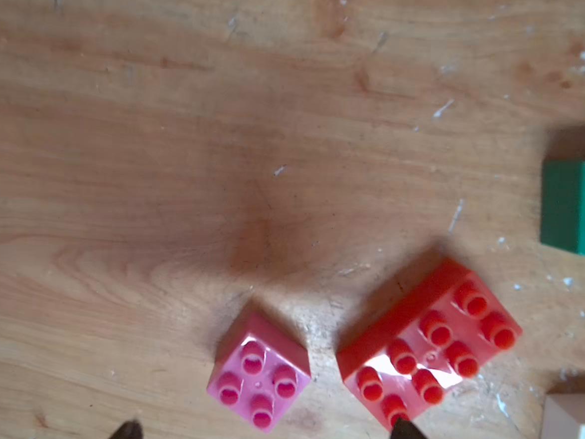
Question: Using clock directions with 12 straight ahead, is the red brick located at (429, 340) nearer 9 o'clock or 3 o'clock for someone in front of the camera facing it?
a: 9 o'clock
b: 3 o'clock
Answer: a

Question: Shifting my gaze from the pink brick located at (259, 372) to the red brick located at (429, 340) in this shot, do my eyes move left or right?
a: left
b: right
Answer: b

